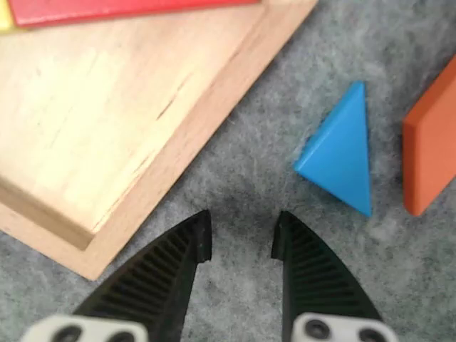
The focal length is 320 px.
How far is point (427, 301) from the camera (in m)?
0.140
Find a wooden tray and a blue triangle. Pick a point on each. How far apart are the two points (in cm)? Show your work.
Wooden tray: pixel (111, 105), depth ≈ 10.4 cm
Blue triangle: pixel (333, 160), depth ≈ 10.6 cm
Difference in the image plane ≈ 7.4 cm
Depth difference = 10.6 - 10.4 = 0.2 cm
Distance = √(difference in the image plane² + depth difference²) = √(7.4² + 0.2²) = 7.4 cm
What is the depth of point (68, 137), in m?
0.106
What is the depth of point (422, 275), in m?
0.135
